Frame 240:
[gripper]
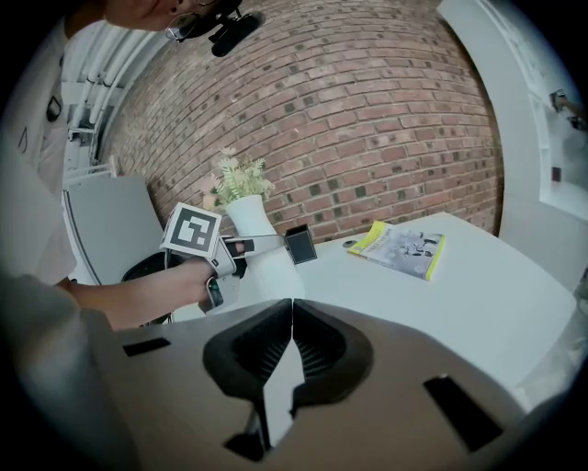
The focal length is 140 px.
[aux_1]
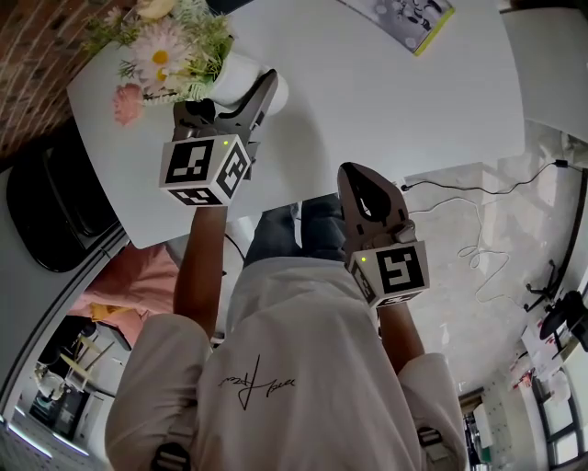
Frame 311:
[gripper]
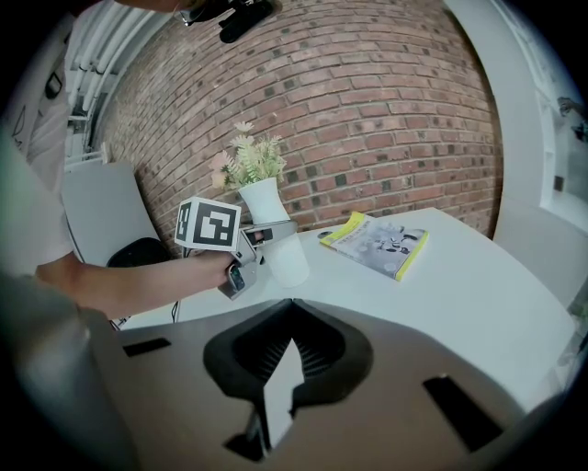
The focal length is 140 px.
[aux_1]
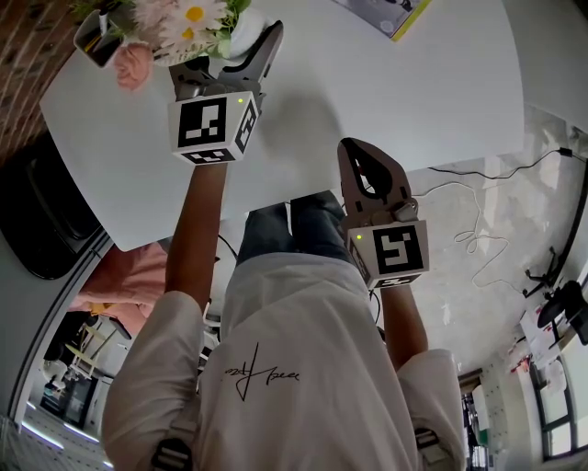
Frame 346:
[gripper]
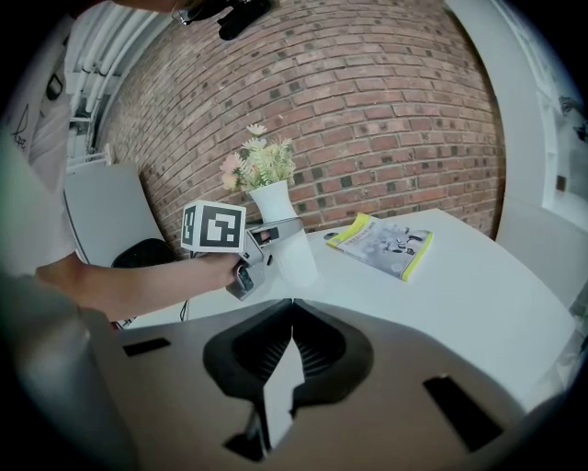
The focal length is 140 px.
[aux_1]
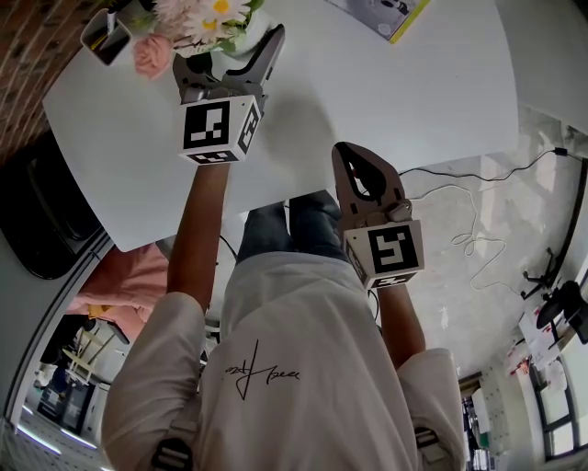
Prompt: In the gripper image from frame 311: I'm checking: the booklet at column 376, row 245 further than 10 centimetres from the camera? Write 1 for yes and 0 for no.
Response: 1

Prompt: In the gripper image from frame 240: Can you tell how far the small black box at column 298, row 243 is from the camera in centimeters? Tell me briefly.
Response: Somewhere near 48.5 centimetres.

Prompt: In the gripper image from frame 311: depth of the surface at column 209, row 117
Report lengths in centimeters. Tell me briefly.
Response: 43.6 centimetres, roughly.

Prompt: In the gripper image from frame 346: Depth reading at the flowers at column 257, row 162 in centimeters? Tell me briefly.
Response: About 21.5 centimetres.

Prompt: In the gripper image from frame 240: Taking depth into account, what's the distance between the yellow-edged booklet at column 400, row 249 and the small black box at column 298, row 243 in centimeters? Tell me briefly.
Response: Looks like 32.4 centimetres.

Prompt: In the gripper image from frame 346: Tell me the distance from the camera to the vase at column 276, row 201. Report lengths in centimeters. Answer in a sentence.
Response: It's about 25.2 centimetres away.

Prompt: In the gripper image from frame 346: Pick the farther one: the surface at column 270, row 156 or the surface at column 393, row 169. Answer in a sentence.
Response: The surface at column 393, row 169 is deeper.

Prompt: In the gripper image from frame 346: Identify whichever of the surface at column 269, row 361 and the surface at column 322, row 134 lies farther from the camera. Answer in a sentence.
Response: The surface at column 322, row 134, it's more distant.

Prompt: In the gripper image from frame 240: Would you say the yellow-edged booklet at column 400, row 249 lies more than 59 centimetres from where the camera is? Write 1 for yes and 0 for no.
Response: 0

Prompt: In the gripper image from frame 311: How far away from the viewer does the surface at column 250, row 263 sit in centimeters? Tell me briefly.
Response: Looks like 22.8 centimetres.

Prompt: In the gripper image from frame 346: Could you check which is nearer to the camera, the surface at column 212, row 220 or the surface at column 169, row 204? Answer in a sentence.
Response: The surface at column 212, row 220 is closest.

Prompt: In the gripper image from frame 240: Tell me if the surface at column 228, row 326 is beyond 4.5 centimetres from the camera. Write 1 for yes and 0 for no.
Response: 1

